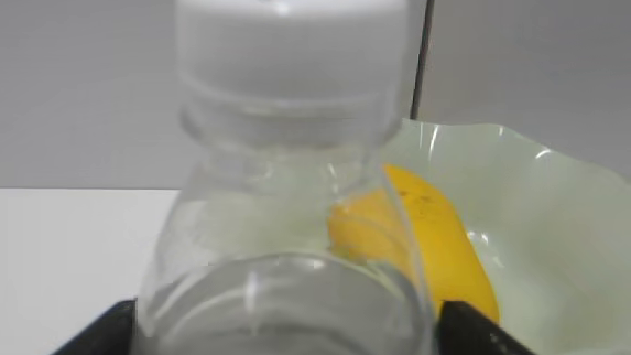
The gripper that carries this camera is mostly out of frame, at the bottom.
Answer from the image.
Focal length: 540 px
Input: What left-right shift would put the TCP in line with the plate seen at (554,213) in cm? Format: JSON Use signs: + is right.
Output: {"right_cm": 14.3}
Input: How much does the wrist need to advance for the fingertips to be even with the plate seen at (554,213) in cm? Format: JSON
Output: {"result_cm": 17.0}
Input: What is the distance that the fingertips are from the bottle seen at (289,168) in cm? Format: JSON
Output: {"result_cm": 22.8}
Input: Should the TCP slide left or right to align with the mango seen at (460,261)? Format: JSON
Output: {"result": "right"}
